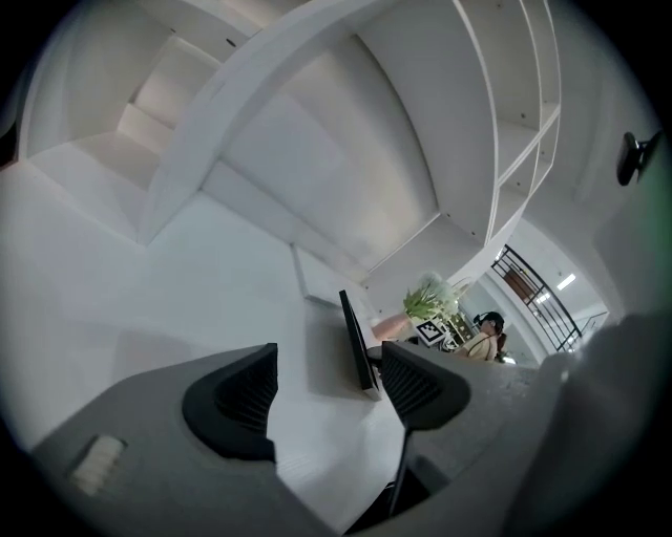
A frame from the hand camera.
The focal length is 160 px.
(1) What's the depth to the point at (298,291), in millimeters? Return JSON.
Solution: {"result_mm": 341}
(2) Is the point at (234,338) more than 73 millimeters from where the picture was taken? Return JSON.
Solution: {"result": true}
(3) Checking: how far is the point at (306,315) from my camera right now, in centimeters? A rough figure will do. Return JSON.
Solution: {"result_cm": 30}
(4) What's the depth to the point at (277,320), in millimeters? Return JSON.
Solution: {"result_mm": 241}
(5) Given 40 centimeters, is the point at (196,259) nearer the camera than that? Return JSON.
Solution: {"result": true}
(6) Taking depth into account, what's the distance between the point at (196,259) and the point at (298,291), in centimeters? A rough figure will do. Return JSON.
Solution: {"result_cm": 21}
